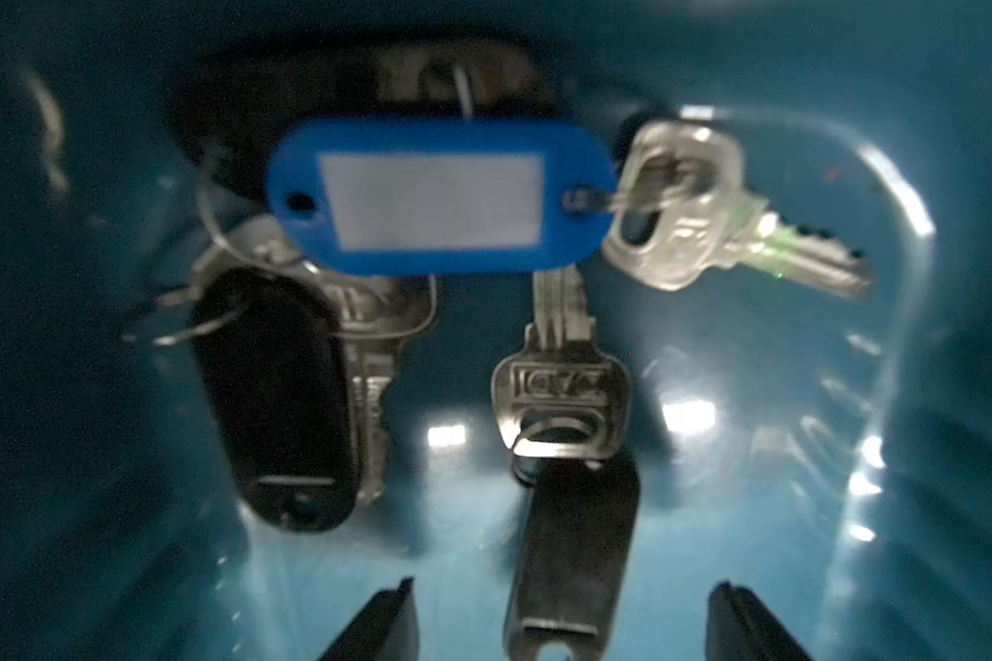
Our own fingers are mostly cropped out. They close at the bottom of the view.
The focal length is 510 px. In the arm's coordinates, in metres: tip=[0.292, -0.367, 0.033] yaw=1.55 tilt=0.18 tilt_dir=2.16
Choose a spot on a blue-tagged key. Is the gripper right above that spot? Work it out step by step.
Blue-tagged key: at (394, 197)
Spot straight below the gripper: (547, 610)
Offset right in the image: about -0.021 m
Offset up in the image: about 0.073 m
Image right, in the arm's axes = (cos(yaw), sin(yaw)) = (cos(1.55), sin(1.55)) = (0.021, 1.000)
Image up, in the arm's axes = (-sin(yaw), cos(yaw)) = (-1.000, 0.021)
Move = offset right * image right + offset up * image up = -0.021 * (0.021, 1.000) + 0.073 * (-1.000, 0.021) = (-0.073, -0.019) m
Target = tip + move = (0.292, -0.367) + (-0.073, -0.019) = (0.219, -0.386) m
Distance to move = sqrt((-0.073)^2 + (-0.019)^2) = 0.075 m
Lined up (within 0.02 m)? 0.075 >= 0.02, so no
